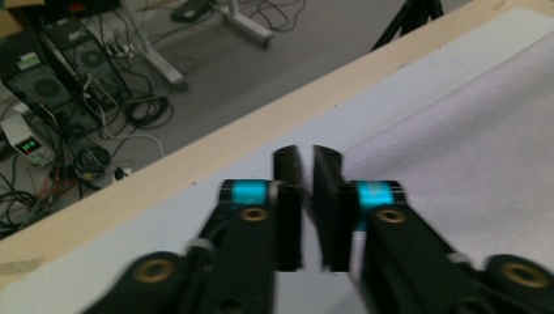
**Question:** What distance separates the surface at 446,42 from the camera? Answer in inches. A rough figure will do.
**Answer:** Approximately 18 in.

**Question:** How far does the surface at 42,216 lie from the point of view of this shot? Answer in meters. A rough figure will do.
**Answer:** Approximately 1.06 m.

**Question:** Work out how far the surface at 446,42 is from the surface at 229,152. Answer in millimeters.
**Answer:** Approximately 394 mm.

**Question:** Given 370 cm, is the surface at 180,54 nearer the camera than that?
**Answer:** Yes.

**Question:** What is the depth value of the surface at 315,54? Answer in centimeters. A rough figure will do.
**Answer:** Approximately 156 cm.

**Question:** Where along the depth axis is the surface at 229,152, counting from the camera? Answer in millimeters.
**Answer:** Approximately 348 mm.

